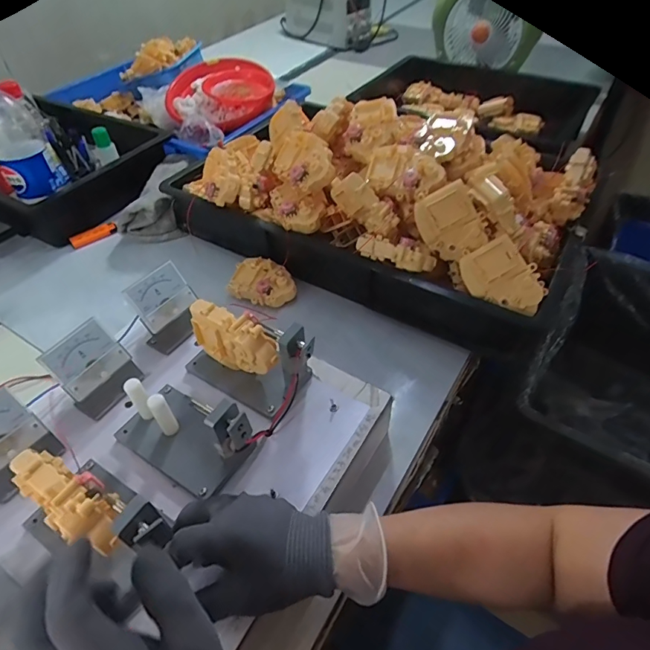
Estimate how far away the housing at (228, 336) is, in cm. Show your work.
Edge pixels: (192, 326), (277, 352)
Actual span ≈ 8.9 cm
Span in the image = sqrt((277 - 192)^2 + (352 - 326)^2) = 89 px
Focal length ≈ 440 px
Depth = focal length * actual span / span in the image = 440 * 8.9 / 89 = 44.0 cm
